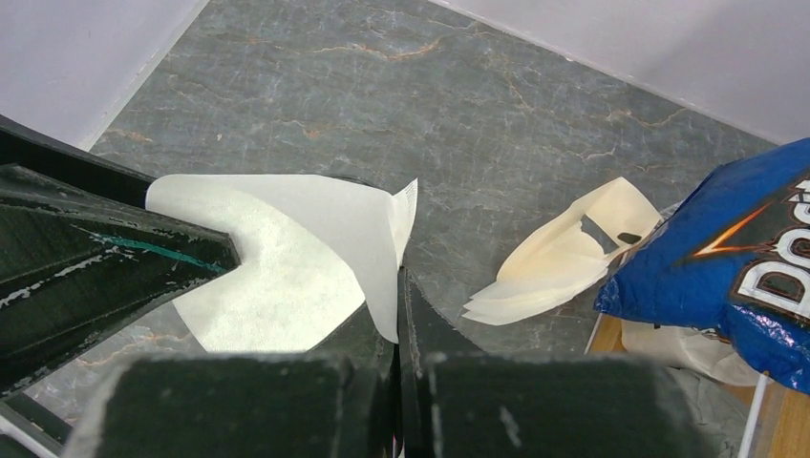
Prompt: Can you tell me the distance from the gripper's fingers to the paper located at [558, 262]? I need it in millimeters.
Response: around 317 millimetres

